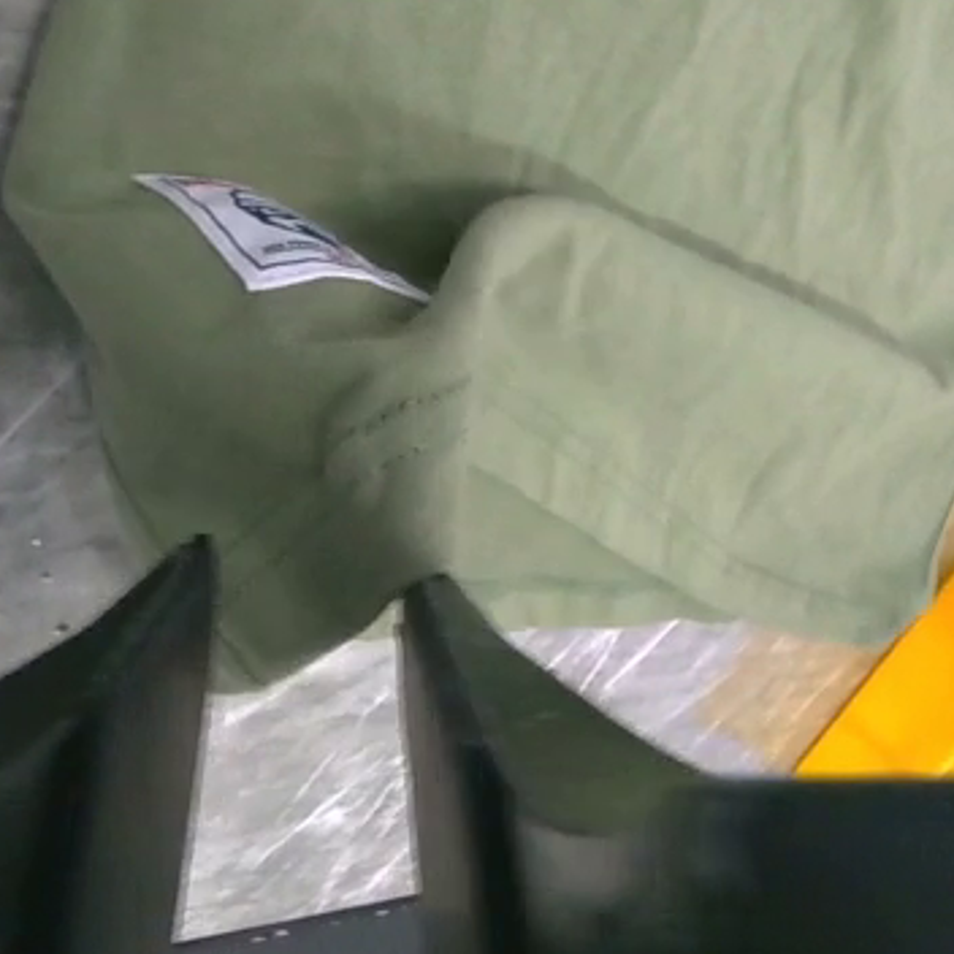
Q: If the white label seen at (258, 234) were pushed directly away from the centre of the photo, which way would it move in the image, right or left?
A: Left.
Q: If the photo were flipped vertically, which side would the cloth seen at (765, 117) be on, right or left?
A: Right.
